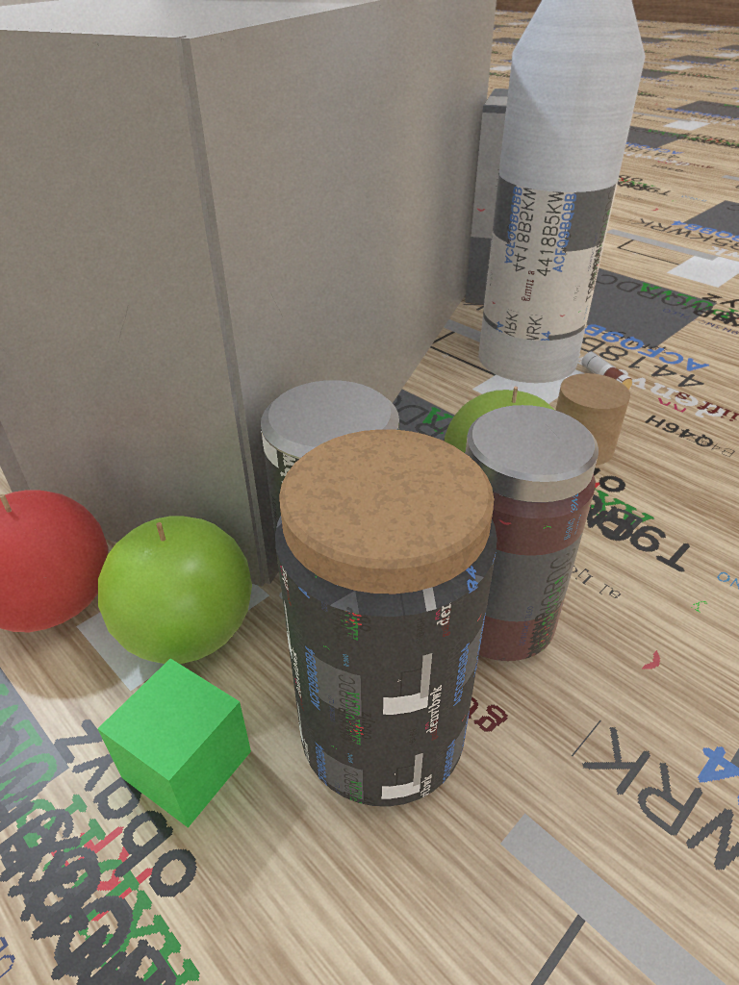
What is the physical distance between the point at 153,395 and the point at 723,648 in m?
0.326

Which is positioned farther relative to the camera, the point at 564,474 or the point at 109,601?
the point at 109,601

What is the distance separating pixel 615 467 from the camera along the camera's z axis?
48.0cm

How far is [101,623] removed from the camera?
0.373 meters

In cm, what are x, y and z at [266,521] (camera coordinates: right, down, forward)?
(-5.7, 1.6, 36.9)

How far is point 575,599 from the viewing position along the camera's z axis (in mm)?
385

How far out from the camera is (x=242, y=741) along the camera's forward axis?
30.2 centimetres

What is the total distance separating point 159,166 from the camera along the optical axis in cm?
25.1

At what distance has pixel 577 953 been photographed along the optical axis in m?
0.251

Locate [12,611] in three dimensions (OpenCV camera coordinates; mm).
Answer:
(-177, 59, 331)

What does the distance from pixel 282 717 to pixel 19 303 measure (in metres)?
0.239

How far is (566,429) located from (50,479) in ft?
0.998

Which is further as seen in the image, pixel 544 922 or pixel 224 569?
pixel 224 569

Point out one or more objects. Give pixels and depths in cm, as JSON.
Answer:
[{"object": "cube", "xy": [177, 740], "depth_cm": 27.3}]

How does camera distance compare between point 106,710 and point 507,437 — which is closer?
point 507,437

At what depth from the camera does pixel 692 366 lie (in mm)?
591

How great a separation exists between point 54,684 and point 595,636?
28.7 cm

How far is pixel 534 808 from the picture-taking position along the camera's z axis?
0.961 ft
